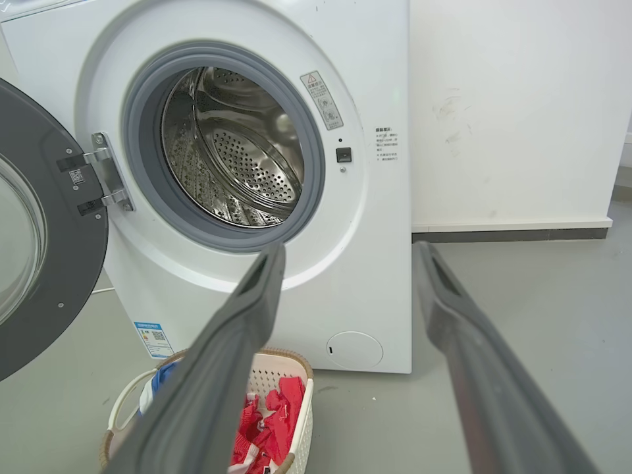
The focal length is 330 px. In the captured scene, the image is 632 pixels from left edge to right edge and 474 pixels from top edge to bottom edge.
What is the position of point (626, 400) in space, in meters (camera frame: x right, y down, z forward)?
(0.577, 0.307, 0.539)

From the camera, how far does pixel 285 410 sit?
1.783 ft

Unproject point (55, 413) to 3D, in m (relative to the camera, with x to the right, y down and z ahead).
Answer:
(-0.581, 0.393, 0.748)

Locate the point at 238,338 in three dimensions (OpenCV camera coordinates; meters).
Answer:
(-0.018, 0.024, 0.079)

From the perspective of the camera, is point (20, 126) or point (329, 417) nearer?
point (20, 126)

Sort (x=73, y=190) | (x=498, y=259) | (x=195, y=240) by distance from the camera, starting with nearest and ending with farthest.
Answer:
(x=73, y=190), (x=195, y=240), (x=498, y=259)

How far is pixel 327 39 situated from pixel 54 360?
105.2 cm

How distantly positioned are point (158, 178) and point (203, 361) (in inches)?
24.07

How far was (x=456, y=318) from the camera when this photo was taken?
3.04 inches

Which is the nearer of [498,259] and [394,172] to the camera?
[394,172]

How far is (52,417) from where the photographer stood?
2.417 feet

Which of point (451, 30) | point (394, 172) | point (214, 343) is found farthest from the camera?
point (451, 30)

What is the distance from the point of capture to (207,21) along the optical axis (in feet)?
1.430

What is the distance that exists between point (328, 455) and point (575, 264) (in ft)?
2.885

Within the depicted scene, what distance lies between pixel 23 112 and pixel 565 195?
1.299m

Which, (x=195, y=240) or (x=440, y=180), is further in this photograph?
(x=440, y=180)

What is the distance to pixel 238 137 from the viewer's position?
2.964 ft

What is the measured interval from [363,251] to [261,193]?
1.673 ft

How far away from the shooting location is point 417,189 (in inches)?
42.08

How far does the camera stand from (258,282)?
9.2cm

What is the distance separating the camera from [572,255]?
0.945m

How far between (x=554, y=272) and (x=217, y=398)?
1099 millimetres

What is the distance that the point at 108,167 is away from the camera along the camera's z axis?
57.8cm
